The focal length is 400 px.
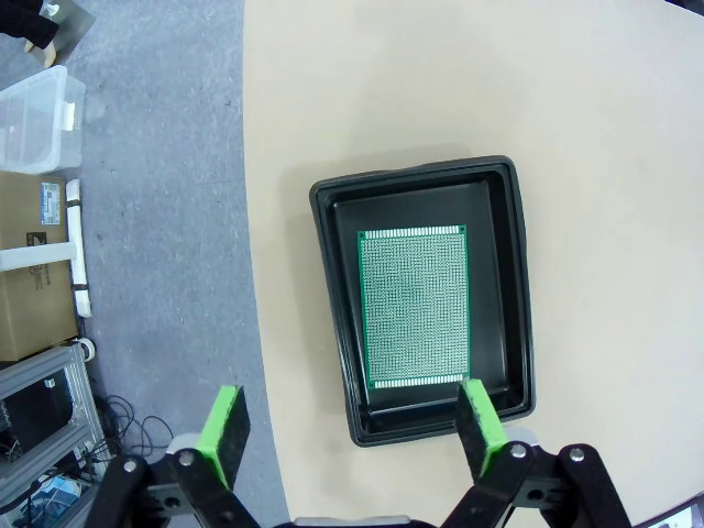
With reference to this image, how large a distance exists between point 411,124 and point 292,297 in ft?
0.507

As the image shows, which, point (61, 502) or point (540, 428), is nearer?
point (540, 428)

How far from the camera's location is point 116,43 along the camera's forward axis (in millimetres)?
1093

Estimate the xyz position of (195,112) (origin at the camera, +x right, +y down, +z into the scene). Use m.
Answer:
(-0.498, -0.496, 1.122)

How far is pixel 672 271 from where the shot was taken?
0.918 feet

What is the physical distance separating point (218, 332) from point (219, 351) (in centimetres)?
6.3

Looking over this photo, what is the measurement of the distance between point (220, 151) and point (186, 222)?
248mm

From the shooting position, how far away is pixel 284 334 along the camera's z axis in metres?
0.294

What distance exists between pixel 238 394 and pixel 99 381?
150.5 cm

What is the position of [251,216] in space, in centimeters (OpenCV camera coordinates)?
(-7.4, -3.9, 28.4)

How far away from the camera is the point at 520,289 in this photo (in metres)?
0.257

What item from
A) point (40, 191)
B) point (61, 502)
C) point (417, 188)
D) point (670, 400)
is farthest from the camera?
point (61, 502)

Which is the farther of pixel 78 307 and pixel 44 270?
pixel 78 307

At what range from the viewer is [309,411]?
30.1 cm

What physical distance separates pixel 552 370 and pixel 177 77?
1.311 m

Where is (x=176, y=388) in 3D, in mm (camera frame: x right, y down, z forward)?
(-610, 414, 1240)

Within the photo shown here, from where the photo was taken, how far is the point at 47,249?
1041 millimetres

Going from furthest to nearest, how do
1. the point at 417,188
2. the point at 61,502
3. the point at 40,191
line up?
the point at 61,502 → the point at 40,191 → the point at 417,188

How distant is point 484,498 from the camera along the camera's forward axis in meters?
0.079

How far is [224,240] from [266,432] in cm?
65.3

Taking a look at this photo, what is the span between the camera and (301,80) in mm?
271

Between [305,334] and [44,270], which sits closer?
[305,334]

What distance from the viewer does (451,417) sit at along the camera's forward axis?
0.909 ft
